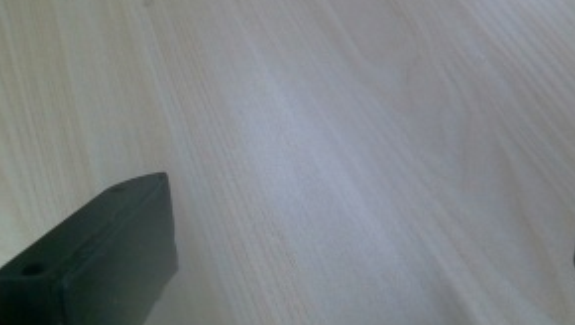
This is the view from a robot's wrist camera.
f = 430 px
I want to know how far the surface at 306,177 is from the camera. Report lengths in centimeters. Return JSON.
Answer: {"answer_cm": 16.7}
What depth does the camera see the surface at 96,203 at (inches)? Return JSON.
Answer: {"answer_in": 3.3}
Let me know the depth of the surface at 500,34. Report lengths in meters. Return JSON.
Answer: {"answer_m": 0.194}
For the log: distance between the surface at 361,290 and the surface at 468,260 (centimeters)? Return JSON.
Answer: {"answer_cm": 4.0}
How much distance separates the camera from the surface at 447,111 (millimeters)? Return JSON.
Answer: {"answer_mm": 176}
